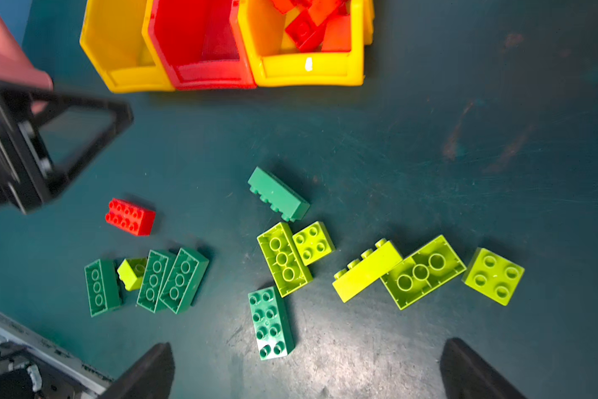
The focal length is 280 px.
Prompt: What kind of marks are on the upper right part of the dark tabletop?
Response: Faint reddish-brown smudges

Prompt: From the fingertips, how far forward (along the gripper axis) is the lime bricks at (421,270) in inches? Leave out the unit.
Response: 5.6

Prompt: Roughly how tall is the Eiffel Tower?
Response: About 330 metres

Prompt: Looking down from my wrist, is the dark green bricks at (270,323) off to my left? Write 1 for yes and 0 for no.
Response: 1

Prompt: What is the projected distance from the fingertips to the dark green bricks at (270,323) along the approach direction in inches? Leave out the unit.
Response: 5.9

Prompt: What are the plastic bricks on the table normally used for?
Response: They are toys that click together to build things.

Prompt: how far left or right do the fingers have to go to be in line with the lime bricks at (421,270)
[inches] Leave out the unit. Use signs: + is left.
Response: -4.3

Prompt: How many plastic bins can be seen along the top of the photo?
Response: Three

